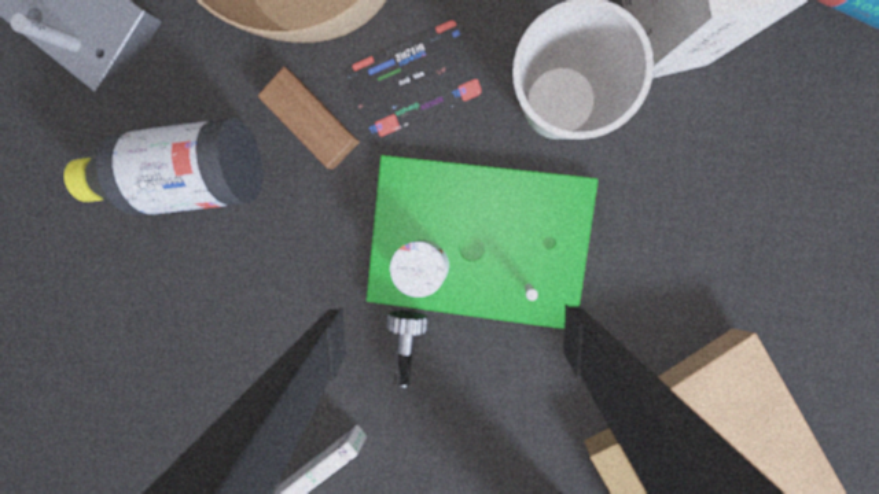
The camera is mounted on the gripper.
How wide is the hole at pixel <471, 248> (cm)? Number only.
2
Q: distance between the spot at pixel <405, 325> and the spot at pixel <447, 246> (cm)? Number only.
6
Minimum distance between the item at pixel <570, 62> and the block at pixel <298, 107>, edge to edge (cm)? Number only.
12
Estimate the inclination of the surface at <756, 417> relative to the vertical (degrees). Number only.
77
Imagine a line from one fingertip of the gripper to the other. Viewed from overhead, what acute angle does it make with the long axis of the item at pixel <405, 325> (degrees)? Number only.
83
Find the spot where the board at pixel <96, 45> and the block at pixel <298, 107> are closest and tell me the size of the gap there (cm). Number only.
10
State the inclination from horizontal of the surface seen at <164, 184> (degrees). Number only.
26
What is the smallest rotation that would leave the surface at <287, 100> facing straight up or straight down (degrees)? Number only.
0
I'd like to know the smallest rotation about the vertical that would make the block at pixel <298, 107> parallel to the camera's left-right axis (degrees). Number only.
46
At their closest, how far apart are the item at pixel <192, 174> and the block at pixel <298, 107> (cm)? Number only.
2
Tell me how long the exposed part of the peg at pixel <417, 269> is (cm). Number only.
3
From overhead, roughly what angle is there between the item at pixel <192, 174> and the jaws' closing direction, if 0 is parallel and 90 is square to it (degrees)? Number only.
5
